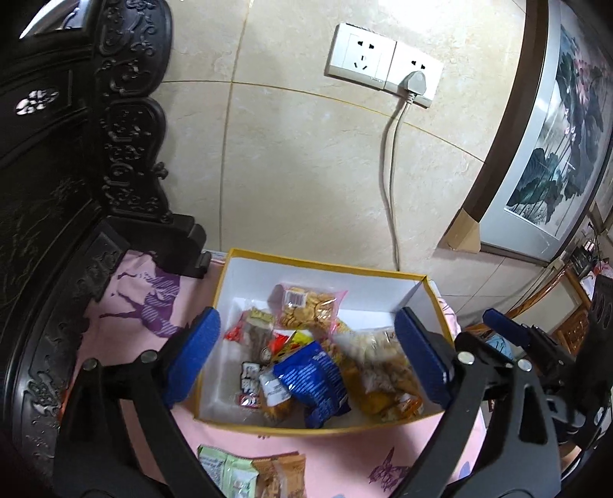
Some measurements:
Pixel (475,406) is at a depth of 4.3 centimetres.
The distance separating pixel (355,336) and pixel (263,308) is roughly 16.3 centimetres.
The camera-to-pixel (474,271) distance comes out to 56.6 centimetres.
